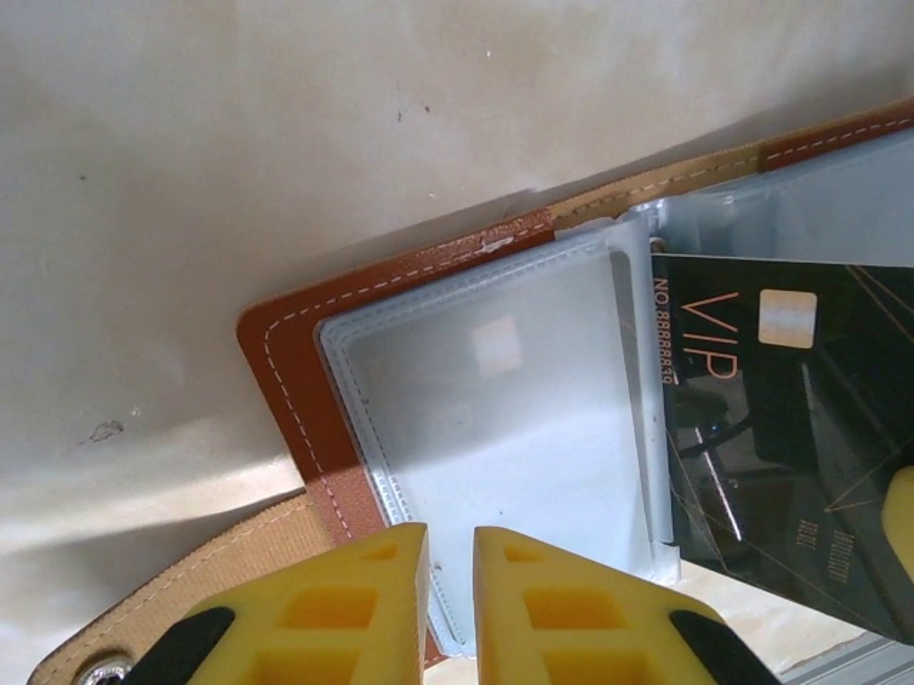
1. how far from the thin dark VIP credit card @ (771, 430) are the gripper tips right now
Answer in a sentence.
From the end effector fingertips to the thin dark VIP credit card @ (771, 430) it is 6.4 cm.
